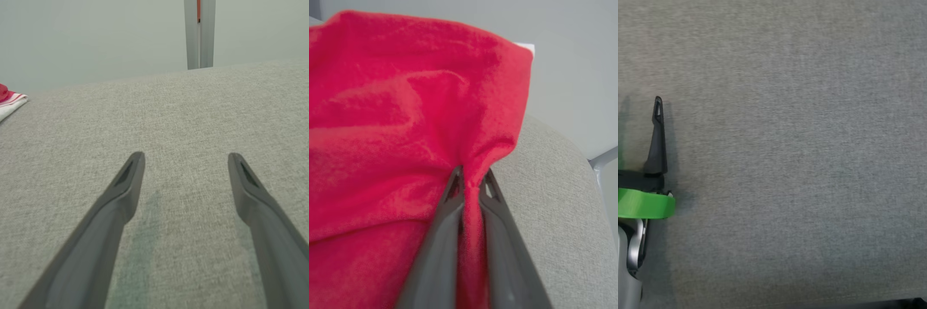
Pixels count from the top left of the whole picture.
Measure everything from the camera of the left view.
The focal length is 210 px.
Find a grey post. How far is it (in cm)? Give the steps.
Location: (199, 34)
Endpoints: (185, 34), (213, 34)
Span in the image = 213 − 185 = 28 px
Actual span ≈ 7.6 cm
Distance = focal length × actual span / span in the image = 210 × 7.6 / 28 = 57.0 cm
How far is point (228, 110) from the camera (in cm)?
18.1
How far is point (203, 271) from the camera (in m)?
0.089
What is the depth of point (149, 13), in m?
0.494
